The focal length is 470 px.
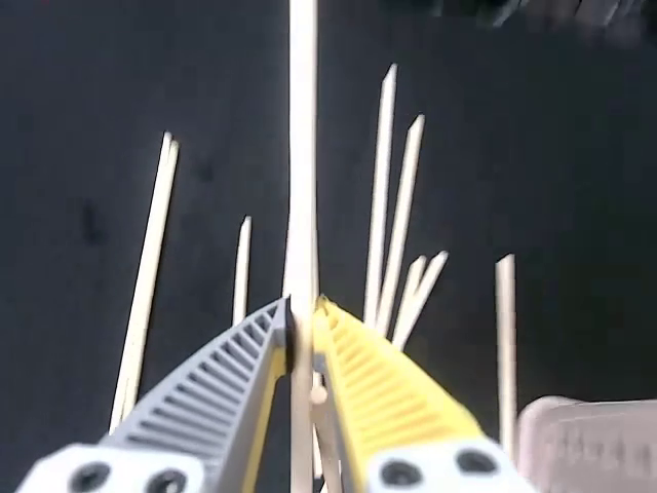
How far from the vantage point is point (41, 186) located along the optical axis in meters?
0.334

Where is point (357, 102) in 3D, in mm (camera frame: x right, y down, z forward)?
(30, -103, 347)

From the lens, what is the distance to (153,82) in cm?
35.8

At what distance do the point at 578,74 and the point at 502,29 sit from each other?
0.066 metres

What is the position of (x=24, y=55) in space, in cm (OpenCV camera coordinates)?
(-23.3, -14.6, 37.1)

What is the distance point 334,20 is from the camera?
0.370 m

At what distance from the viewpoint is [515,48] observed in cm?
35.6

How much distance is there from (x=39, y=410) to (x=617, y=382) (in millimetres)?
349

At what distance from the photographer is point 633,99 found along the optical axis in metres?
0.341

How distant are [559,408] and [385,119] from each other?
0.719 feet

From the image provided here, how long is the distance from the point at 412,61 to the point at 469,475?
33.4 cm

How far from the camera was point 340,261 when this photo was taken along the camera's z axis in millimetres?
309

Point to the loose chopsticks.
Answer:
(402, 199)

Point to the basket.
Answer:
(591, 442)

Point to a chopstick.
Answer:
(302, 155)

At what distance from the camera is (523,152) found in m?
0.331

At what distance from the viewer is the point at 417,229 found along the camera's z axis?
1.035 ft
